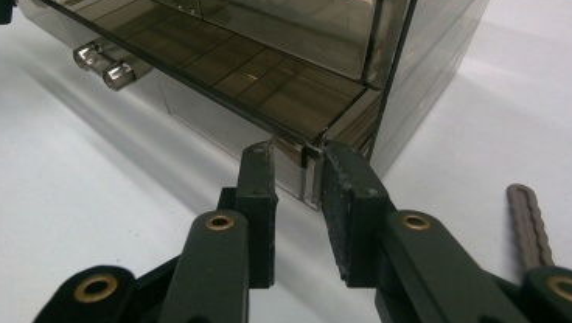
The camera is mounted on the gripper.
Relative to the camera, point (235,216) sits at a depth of 69 mm.
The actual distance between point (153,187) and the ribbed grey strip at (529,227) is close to 172 mm.
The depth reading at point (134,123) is 199 mm.
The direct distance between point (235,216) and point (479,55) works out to 230 mm.
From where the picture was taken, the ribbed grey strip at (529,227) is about 147 mm away.
